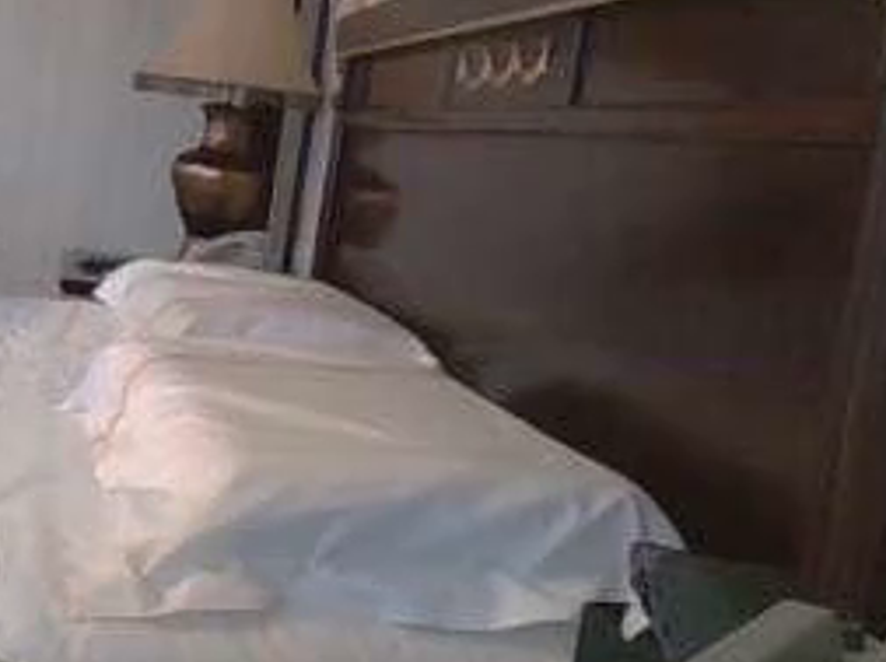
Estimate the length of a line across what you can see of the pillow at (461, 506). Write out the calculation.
True size ≈ 48.8 cm
Opposite edges: (100, 478), (665, 523)
Apparent size = √((665 - 100)² + (523 - 478)²) = 567 px
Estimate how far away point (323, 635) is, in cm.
91.3
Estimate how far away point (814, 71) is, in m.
1.045
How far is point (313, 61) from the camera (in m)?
3.291
